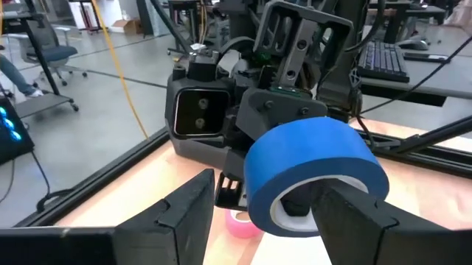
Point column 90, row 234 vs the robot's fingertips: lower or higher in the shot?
Lower
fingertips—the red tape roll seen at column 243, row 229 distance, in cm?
28 cm
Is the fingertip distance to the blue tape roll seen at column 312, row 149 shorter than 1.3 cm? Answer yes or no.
No
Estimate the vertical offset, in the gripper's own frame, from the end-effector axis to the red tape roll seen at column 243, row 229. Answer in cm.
20 cm down
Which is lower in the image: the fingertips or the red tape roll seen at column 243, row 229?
The red tape roll seen at column 243, row 229
